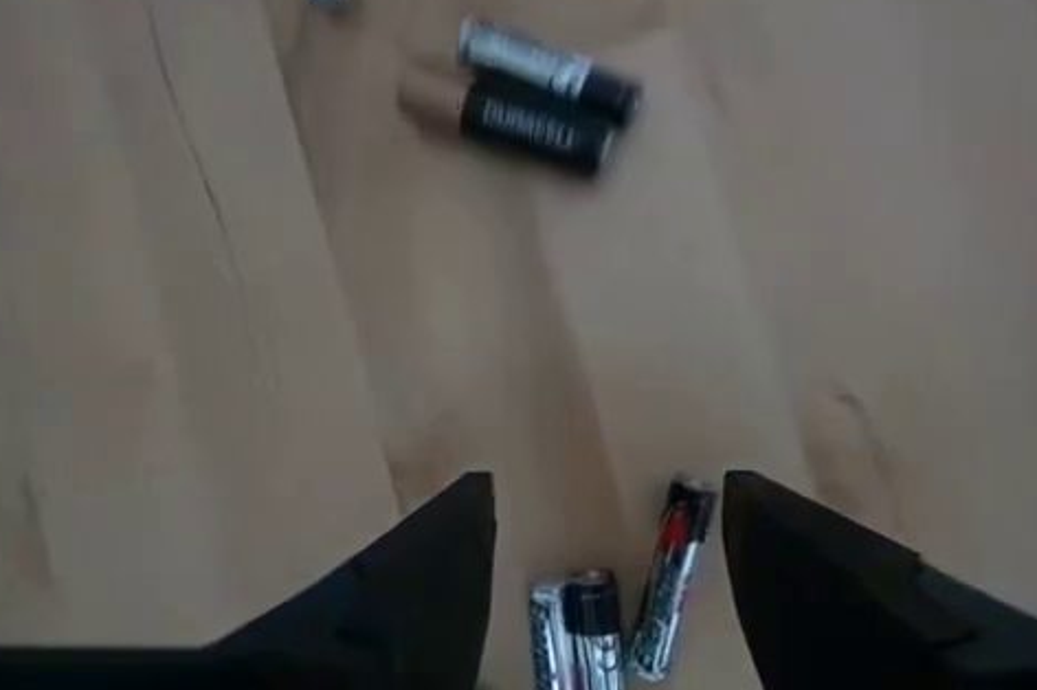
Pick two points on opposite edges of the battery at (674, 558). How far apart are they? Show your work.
Actual size ≈ 4.4 cm
Edges: (643, 676), (696, 479)
Apparent size = √((696 − 643)² + (676 − 479)²) = 204 px
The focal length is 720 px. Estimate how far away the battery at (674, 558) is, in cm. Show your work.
Depth = focal length × actual size / apparent size = 720 × 4.4 / 204 = 15.5 cm
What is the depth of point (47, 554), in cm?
18.1
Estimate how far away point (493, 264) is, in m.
0.167
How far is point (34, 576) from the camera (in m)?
0.181
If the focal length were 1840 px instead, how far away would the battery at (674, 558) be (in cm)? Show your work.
Depth = focal length × actual size / apparent size = 1840 × 4.4 / 204 = 39.7 cm
